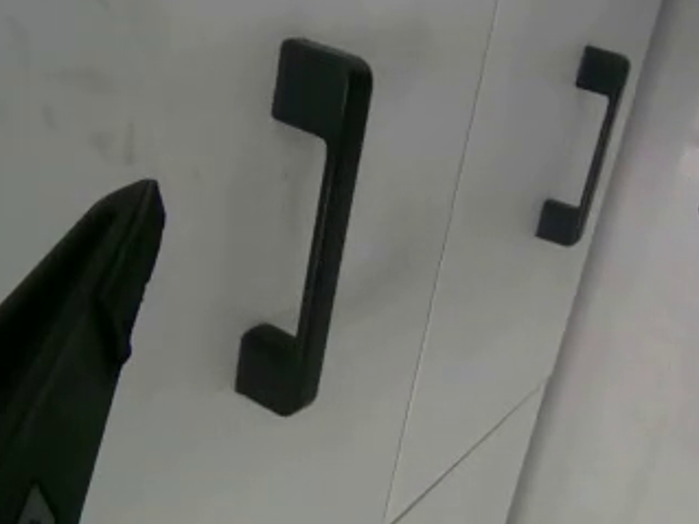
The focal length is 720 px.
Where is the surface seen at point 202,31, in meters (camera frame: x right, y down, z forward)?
(-0.030, -0.047, 0.148)

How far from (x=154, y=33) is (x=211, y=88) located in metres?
0.018

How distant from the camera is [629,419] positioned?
0.562 meters

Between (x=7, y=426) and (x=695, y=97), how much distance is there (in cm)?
50.8

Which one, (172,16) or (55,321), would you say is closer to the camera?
(55,321)

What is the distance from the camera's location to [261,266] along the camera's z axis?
187mm

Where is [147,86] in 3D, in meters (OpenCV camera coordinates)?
(-0.039, -0.035, 0.144)

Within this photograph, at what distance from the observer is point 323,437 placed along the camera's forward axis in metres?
0.257

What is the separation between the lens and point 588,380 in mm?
579

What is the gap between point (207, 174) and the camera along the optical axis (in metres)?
0.163

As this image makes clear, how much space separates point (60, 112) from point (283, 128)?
56mm

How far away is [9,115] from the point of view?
0.416ft

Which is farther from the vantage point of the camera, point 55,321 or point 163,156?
point 163,156

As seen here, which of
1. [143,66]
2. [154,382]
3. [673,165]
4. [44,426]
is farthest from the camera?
[673,165]

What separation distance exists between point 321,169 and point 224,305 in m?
0.043

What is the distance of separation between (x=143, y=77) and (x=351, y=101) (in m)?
0.046

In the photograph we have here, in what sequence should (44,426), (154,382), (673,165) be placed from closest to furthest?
(44,426)
(154,382)
(673,165)

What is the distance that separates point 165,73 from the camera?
0.479 ft

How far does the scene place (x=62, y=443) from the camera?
0.090 meters

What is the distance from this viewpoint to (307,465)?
254mm

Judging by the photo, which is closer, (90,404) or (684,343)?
(90,404)

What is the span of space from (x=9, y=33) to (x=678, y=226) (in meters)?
0.487

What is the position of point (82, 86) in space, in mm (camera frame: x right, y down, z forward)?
(-49, -32, 134)
